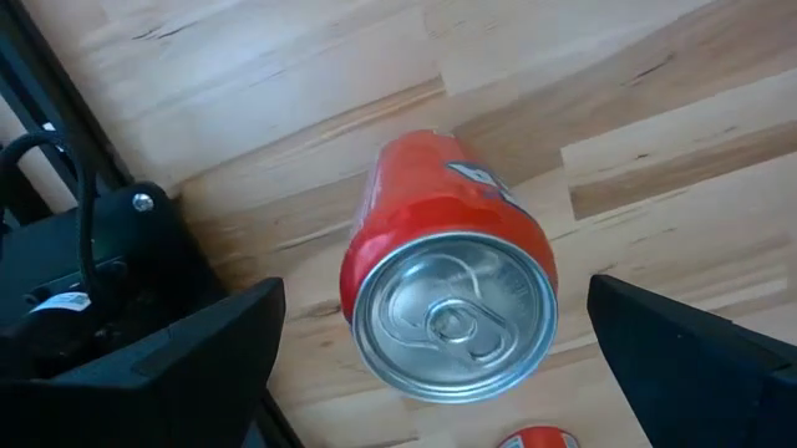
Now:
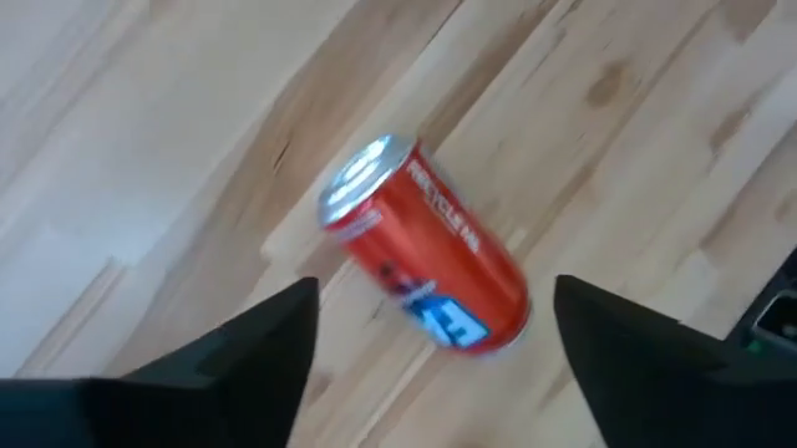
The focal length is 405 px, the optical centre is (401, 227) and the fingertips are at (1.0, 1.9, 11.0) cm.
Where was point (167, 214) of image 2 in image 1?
[512, 64]
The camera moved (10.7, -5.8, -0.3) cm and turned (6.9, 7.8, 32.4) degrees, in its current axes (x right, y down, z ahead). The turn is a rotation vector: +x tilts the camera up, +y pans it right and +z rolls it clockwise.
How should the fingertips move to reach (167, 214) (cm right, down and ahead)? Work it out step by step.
Match in image 1: (512, 64)
Lens distortion: small
Corrected for the turn = (512, 64) rotated by (-6.9, -7.8, -32.4) degrees = (369, 101)
Parallax in x = 369 − 167 = 202 px
Pixels from centre = 369 − 401 = -32 px
Depth = (focal length × move right − pixels from centre × move ahead) / parallax = (405 × 10.7 − (-32) × (-0.3)) / 202 = (4333.5 − 9.6) / 202 = 4323.9 / 202 = 21.4 cm
Right of the camera = (x − centre x) × depth / focal length = (167 − 401) × 21.4 / 405 = -12.4 cm
Down from the camera = (y − centre y) × depth / focal length = (214 − 227) × 21.4 / 405 = -0.7 cm
Offset = (right, down, depth) − fingertips = (-12.4, -0.7, 21.4) − (1.0, 1.9, 11.0) = (-13.4, -2.6, 10.4) cm
Would closing now pinch that exact spot? no
